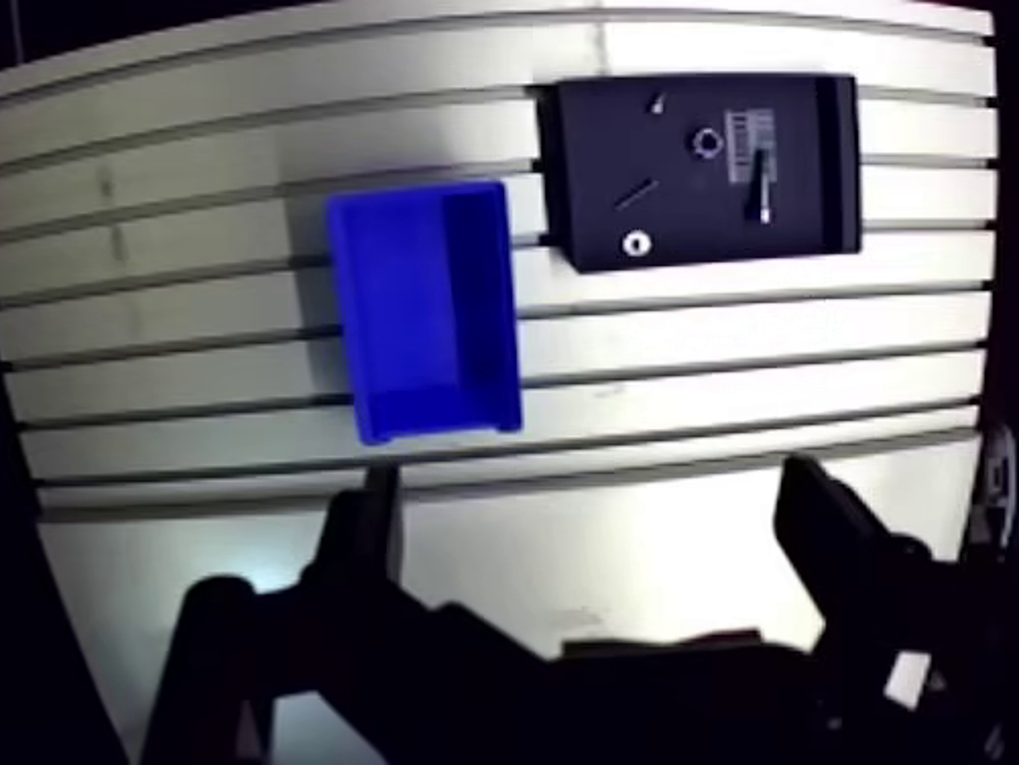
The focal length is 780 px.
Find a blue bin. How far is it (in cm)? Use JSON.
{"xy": [424, 306], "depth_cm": 52.5}
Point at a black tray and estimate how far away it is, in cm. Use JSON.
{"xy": [834, 145], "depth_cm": 47.1}
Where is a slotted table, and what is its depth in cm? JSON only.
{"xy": [167, 326], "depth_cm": 52.7}
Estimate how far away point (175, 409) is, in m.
0.556
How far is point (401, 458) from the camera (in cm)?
57.0
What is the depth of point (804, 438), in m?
0.567
